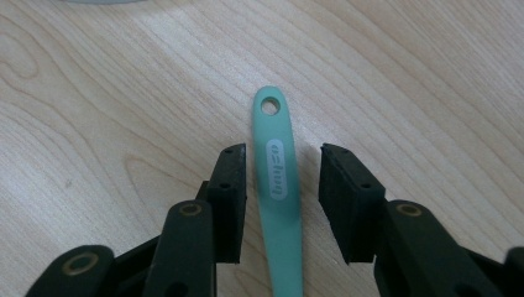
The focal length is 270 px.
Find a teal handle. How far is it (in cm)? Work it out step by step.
Position in the image: (277, 180)
Edge pixels: (257, 193), (297, 190)
Size in the image = √((297 - 257)² + (193 - 190)²) = 40 px
Actual size ≈ 1.7 cm
Distance = focal length × actual size / size in the image = 270 × 1.7 / 40 = 11.5 cm
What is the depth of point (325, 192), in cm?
9.0
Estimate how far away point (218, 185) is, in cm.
7.0
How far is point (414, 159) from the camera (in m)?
0.119
